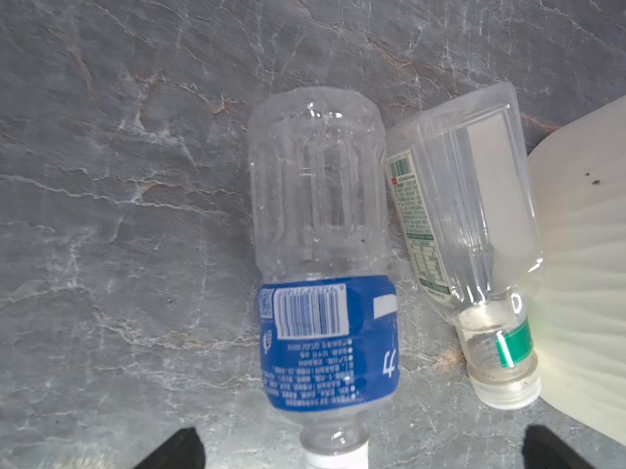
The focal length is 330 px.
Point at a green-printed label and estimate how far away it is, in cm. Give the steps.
Pixel: (514, 343)
Edge pixels: (497, 349), (532, 340)
Span in the image = sqrt((532 - 497)^2 + (349 - 340)^2) = 36 px
Real span ≈ 2.1 cm
Distance from the camera = focal length * real span / span in the image = 330 * 2.1 / 36 = 19.2 cm
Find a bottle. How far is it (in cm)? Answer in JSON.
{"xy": [316, 131], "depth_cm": 12.4}
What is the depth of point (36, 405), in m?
0.141
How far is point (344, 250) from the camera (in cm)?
12.5
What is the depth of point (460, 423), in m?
0.217
